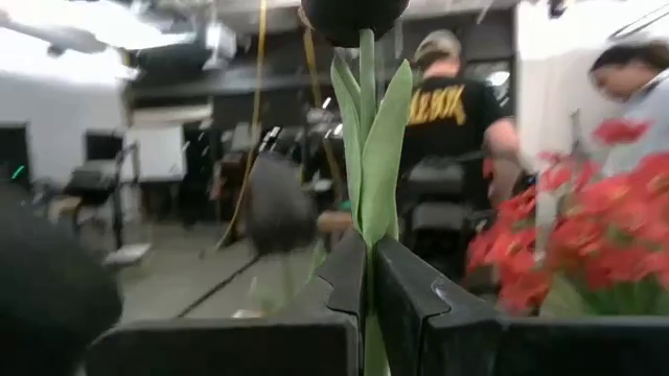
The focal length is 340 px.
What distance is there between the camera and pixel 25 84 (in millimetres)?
3486

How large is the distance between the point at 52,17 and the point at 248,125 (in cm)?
230.6

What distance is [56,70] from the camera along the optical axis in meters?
3.747

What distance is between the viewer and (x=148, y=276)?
11.201 ft

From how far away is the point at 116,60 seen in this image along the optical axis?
4460 mm

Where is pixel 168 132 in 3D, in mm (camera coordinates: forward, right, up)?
(4837, -2430, 852)

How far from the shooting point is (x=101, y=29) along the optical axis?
12.351 ft

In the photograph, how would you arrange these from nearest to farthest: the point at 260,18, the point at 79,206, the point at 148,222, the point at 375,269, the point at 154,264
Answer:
the point at 375,269, the point at 79,206, the point at 154,264, the point at 260,18, the point at 148,222

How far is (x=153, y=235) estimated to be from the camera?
16.052ft

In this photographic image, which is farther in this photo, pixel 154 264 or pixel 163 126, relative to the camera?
pixel 163 126

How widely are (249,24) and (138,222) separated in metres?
3.247

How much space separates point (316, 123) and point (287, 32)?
4.381 feet

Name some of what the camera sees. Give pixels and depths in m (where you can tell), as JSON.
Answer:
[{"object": "long leaf", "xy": [387, 157]}, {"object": "table", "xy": [333, 220], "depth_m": 1.835}]

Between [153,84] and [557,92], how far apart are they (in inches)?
217.67

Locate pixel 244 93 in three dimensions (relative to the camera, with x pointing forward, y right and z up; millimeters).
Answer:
(4827, -1342, 1401)

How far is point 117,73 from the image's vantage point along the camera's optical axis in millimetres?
4478

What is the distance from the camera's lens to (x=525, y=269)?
266mm
